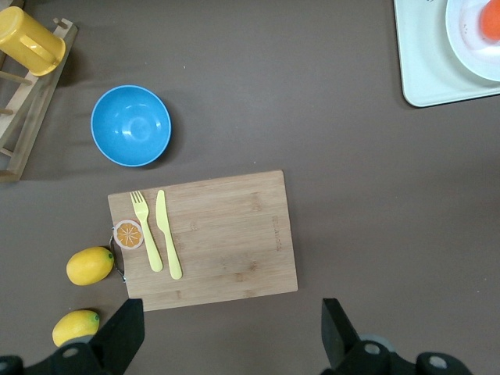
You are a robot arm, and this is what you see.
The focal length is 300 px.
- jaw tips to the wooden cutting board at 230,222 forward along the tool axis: 40cm.
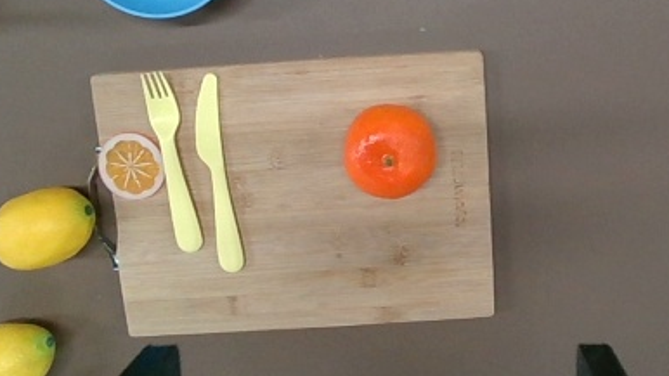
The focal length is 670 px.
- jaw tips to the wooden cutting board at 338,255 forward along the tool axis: 42cm.
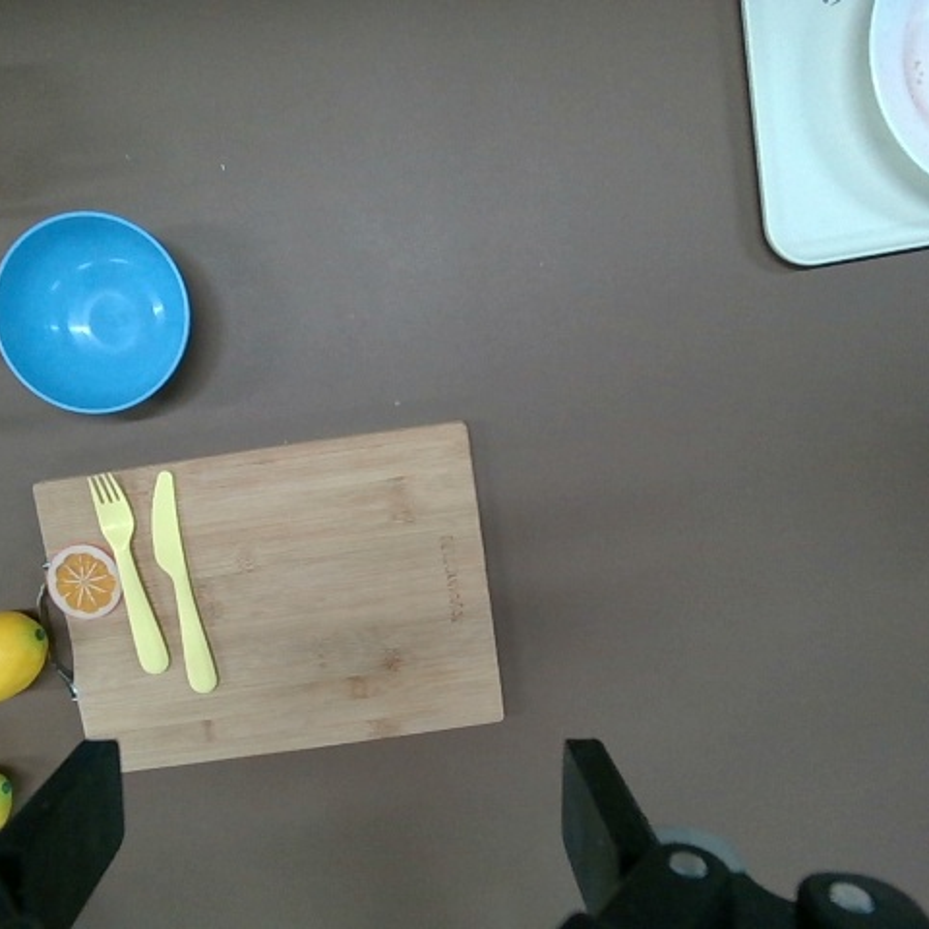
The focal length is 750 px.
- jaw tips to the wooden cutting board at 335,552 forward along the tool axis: 40cm.
